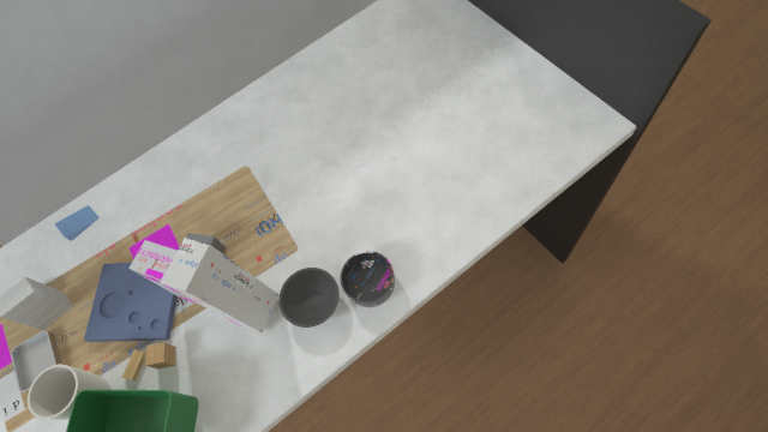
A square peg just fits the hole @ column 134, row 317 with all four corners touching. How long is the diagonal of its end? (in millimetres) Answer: around 22 mm
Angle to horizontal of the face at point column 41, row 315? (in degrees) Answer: around 90°
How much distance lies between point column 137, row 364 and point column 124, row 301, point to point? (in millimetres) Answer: around 118 mm
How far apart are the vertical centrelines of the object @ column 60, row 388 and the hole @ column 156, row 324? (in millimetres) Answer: around 151 mm
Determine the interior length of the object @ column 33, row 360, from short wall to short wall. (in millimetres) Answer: around 81 mm
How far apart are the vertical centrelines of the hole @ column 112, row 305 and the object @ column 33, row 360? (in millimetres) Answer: around 151 mm
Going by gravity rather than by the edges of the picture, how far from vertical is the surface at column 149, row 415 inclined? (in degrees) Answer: around 90°
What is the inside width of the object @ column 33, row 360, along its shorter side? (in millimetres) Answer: around 63 mm
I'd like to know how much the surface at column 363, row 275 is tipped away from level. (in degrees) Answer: around 0°
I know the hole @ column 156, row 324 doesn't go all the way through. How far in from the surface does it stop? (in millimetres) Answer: around 4 mm
